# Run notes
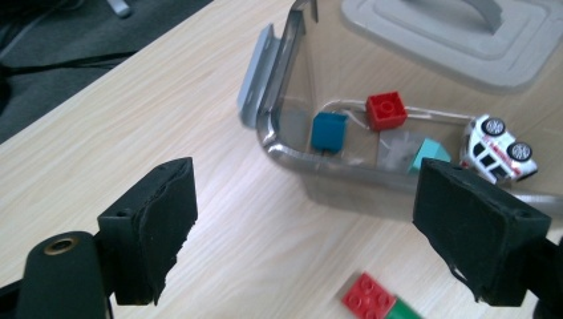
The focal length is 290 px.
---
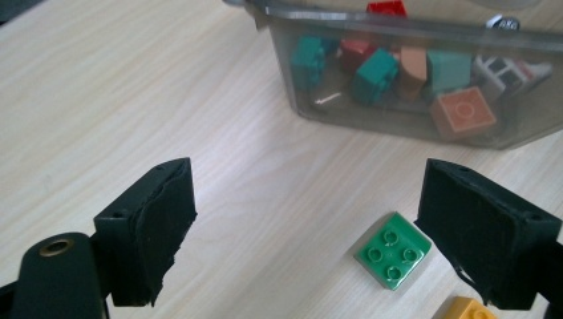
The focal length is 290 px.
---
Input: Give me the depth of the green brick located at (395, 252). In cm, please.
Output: 19.4 cm
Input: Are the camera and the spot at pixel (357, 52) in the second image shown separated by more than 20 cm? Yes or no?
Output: no
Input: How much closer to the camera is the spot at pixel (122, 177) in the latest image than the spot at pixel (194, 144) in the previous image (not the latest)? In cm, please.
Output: 8.4 cm
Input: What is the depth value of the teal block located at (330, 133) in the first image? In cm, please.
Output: 29.4 cm
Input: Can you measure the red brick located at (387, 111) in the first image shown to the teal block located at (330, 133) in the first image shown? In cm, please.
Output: 6.7 cm
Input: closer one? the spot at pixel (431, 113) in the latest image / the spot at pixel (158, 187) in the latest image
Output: the spot at pixel (158, 187) in the latest image
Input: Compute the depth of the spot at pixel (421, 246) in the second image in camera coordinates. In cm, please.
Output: 19.5 cm
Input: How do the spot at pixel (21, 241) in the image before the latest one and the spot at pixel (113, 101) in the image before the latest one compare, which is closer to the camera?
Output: the spot at pixel (21, 241) in the image before the latest one
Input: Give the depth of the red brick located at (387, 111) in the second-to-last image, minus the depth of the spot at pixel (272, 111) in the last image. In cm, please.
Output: 4.1 cm
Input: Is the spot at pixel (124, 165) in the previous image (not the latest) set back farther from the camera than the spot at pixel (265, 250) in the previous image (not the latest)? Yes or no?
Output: yes
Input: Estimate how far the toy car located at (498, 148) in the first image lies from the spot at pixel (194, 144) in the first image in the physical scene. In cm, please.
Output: 30.0 cm
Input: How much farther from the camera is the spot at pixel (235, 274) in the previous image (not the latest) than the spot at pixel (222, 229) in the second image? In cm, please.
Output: 4.0 cm
